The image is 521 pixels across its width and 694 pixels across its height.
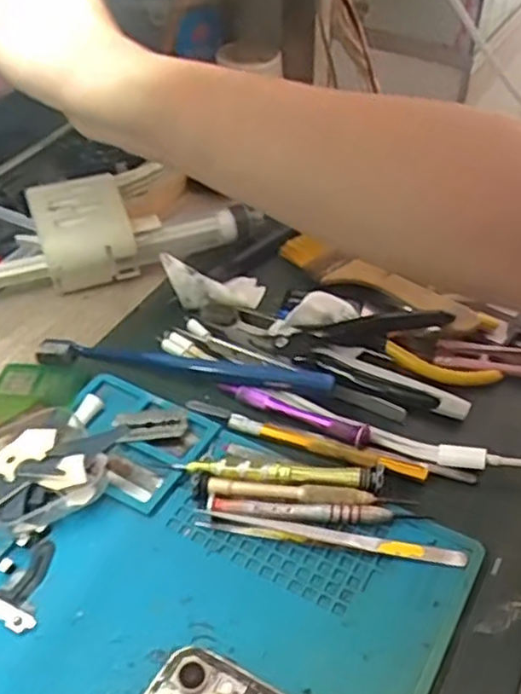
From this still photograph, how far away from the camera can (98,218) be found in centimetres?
46.3

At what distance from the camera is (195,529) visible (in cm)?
34.3

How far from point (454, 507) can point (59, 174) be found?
422 millimetres

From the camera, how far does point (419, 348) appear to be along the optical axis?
0.430 meters

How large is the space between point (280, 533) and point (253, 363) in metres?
0.119

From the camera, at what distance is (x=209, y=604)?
1.028ft

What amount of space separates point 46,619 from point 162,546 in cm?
6.2

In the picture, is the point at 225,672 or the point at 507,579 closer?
the point at 225,672

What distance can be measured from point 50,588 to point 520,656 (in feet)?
0.725

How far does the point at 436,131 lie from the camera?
31.5cm

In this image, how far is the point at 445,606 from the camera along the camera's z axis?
1.000 ft

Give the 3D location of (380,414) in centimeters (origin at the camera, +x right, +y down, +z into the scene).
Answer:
(7.1, 4.1, 39.6)

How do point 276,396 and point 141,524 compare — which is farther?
point 276,396

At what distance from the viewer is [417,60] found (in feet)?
3.676

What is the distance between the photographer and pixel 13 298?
0.489 meters

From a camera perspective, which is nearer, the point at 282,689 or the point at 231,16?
the point at 282,689

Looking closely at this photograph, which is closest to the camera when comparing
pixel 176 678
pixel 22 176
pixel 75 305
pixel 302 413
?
pixel 176 678

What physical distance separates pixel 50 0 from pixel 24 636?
0.298 m

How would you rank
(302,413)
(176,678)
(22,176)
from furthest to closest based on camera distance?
(22,176) → (302,413) → (176,678)

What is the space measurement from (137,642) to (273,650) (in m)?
0.062

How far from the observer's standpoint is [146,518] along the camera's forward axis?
1.141 ft

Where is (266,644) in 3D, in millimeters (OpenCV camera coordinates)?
(3, 136, 298)

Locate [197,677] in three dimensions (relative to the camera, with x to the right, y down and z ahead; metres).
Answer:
(-0.027, 0.141, 0.278)
